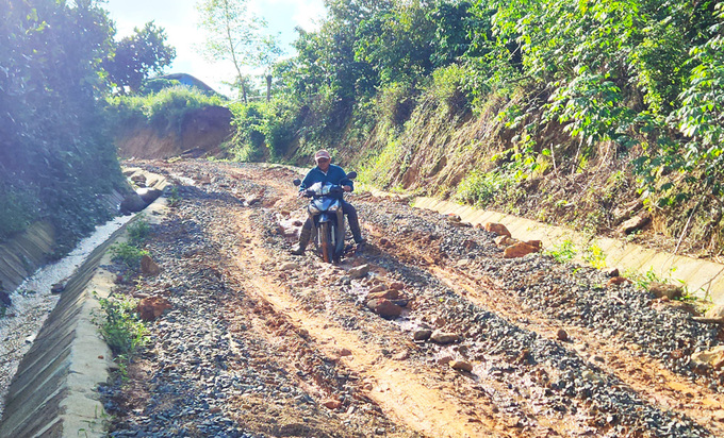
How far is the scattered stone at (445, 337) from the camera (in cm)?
550.8
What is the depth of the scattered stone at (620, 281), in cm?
631.6
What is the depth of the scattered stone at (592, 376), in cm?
446.7
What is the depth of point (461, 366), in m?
4.91
